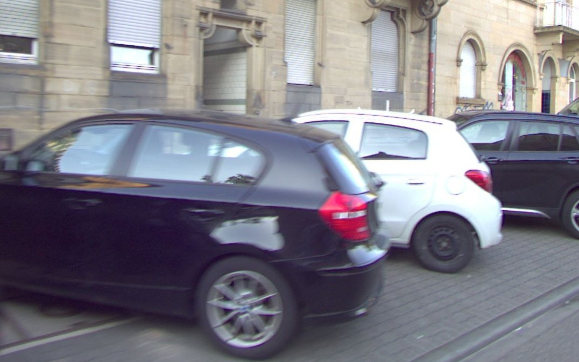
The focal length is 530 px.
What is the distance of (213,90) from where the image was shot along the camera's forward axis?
12.3 metres

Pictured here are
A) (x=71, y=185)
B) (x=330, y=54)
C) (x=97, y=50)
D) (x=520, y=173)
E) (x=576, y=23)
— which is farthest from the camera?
(x=576, y=23)

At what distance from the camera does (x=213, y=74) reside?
40.0 ft

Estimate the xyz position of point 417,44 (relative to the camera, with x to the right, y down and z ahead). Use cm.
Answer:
(357, -368, 1508)

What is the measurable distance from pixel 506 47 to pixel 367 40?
309 inches

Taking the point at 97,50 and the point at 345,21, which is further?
the point at 345,21

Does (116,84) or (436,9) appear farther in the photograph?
(436,9)

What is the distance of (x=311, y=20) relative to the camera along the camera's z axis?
12330 millimetres

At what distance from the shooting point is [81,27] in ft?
27.1

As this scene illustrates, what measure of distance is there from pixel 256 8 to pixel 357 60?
3.43m

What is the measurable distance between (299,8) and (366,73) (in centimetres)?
259

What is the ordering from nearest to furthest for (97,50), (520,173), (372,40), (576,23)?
1. (520,173)
2. (97,50)
3. (372,40)
4. (576,23)

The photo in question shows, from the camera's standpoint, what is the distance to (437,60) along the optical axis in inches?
623

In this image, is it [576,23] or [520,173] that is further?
[576,23]

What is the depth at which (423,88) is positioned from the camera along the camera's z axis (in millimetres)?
15408

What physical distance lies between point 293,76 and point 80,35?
5159mm

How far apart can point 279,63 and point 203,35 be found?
200cm

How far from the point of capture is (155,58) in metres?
9.61

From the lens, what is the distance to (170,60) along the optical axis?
9487mm

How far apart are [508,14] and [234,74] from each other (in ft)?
38.9

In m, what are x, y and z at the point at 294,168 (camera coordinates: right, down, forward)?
(0.03, -0.08, 3.25)

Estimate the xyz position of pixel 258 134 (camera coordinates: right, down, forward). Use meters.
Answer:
(-0.20, -0.28, 3.37)

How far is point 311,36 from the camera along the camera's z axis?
12.4 m
